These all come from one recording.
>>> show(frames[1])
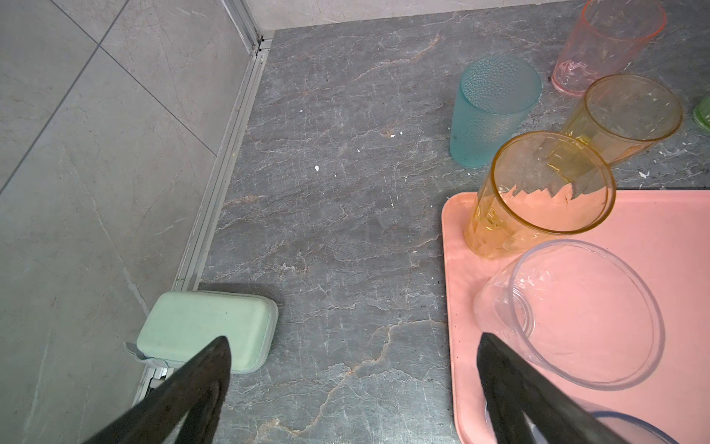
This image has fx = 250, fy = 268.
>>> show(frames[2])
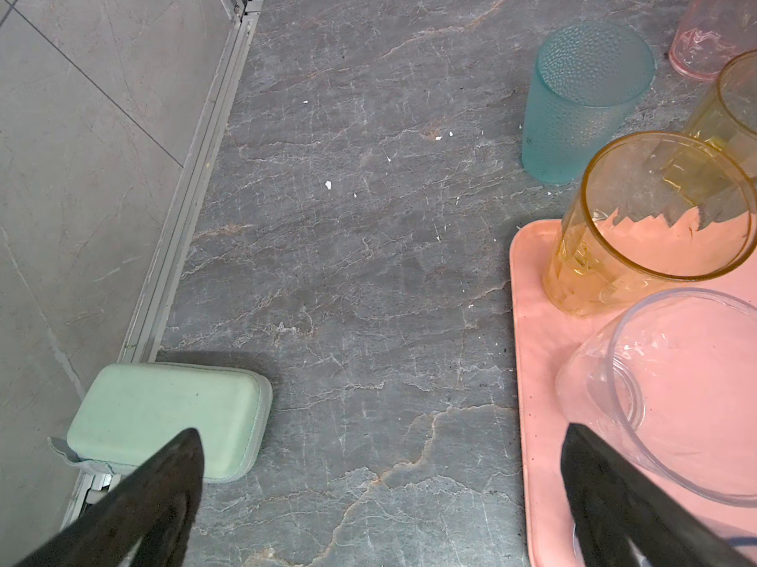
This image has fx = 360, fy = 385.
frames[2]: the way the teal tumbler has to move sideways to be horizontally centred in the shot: left.
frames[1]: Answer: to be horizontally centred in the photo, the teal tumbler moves left.
